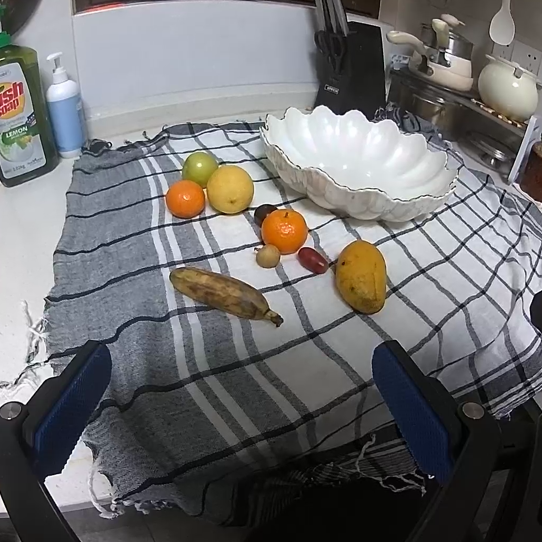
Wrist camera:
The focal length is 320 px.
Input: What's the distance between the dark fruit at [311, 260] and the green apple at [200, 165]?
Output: 186 mm
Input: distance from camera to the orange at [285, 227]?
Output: 317 mm
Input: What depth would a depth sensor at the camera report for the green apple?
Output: 393 mm
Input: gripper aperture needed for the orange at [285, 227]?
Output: 46 mm
